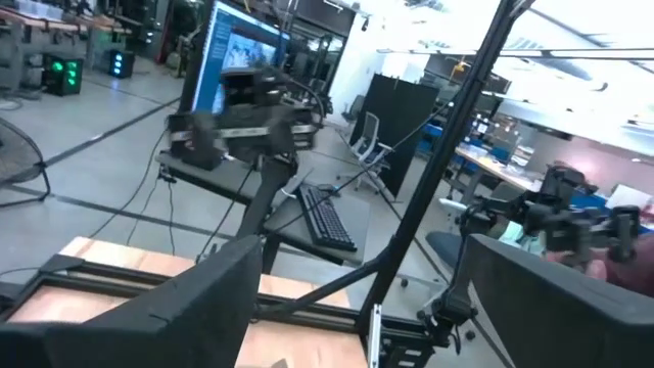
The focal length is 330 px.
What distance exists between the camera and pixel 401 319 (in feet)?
3.161

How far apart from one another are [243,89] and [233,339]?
41.3 centimetres

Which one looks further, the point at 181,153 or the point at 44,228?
the point at 44,228

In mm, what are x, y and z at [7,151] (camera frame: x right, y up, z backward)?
(-2010, 223, -2047)

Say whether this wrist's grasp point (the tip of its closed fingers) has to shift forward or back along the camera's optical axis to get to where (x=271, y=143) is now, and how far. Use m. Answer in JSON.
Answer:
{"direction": "forward", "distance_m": 0.335}

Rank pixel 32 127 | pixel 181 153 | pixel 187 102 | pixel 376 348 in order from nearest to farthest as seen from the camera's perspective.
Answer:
pixel 181 153, pixel 376 348, pixel 187 102, pixel 32 127

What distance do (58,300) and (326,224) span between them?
0.760m

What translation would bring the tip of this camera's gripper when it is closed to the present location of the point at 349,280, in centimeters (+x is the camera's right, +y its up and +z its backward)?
(3.9, -20.9, -70.0)

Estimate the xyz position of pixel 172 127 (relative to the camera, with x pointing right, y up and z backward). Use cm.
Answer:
(-19.8, 7.6, -41.3)

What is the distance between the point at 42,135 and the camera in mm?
3050

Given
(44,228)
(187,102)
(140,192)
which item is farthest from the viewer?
(140,192)

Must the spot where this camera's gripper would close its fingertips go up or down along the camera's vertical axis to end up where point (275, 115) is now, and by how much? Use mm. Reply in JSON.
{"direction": "up", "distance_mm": 116}

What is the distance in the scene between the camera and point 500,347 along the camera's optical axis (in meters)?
2.448

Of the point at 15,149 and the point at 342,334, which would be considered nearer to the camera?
the point at 342,334

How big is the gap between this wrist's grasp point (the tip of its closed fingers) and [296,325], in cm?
78.8

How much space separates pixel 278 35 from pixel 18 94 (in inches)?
157.80

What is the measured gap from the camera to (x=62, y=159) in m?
2.780

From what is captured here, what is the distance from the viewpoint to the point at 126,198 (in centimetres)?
259.3

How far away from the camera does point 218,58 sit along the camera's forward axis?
1044 millimetres

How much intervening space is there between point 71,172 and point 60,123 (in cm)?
118.9

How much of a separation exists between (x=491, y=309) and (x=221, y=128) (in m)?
0.397

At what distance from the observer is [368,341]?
32.21 inches

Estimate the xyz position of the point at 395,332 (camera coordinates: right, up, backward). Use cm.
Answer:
(18.1, -39.8, -90.3)

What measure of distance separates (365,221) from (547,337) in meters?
1.315

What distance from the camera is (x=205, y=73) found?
3.323ft

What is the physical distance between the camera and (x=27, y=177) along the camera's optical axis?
2.161 meters
